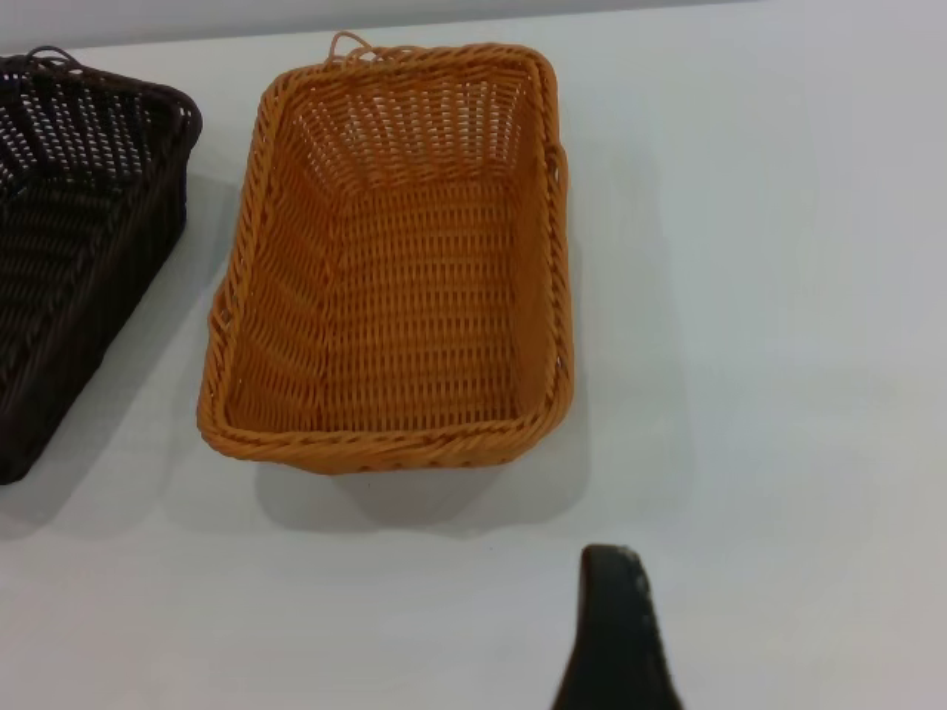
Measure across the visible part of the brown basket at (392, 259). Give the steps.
Physical span ≈ 19.4 cm
Opposite edges: (234, 244), (569, 271)
Apparent span = √((569 - 234)² + (271 - 244)²) = 336 px
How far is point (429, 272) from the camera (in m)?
0.590
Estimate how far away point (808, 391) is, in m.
0.517
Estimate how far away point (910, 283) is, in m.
0.547
